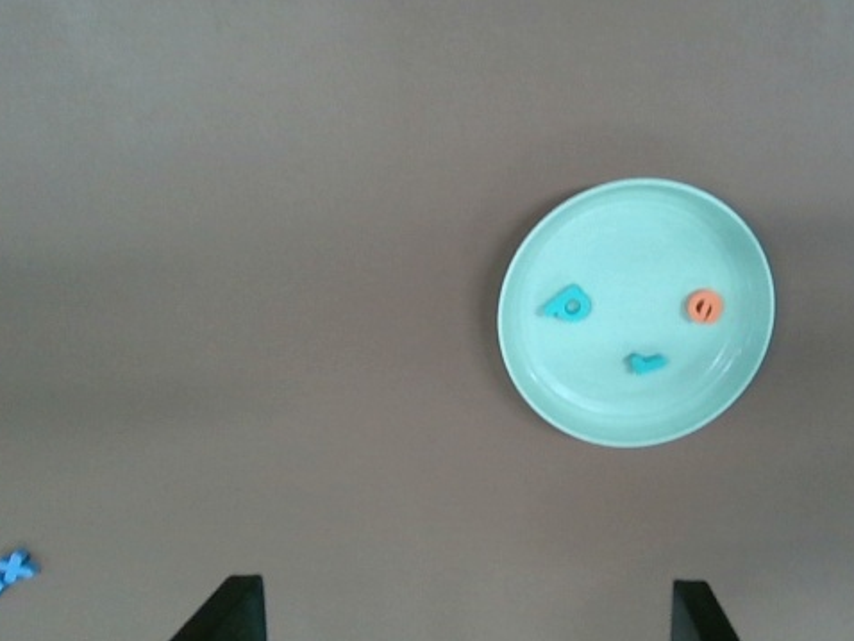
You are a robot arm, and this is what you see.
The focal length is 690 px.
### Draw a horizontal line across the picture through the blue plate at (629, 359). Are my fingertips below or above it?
The fingertips appear below the blue plate at (629, 359) in the picture.

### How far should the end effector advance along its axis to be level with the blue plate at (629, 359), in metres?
About 0.364 m along the axis.

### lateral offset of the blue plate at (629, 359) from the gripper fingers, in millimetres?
Roughly 97 mm right.

